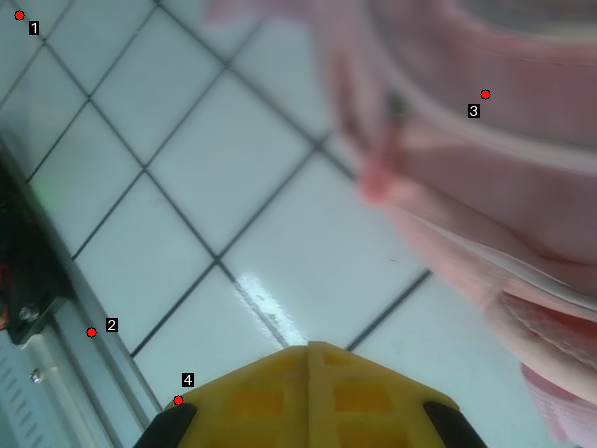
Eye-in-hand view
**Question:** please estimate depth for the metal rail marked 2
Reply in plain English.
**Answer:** About 282 millimetres.

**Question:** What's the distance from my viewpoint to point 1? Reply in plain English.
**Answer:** It's 379 millimetres away.

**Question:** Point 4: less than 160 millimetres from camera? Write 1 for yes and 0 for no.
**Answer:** 1

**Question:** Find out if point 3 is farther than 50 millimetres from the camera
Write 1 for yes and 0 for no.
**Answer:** 1

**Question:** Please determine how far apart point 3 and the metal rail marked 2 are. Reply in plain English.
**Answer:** Estimated: 301 millimetres.

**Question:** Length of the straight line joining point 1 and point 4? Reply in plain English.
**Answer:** Best guess: 483 millimetres.

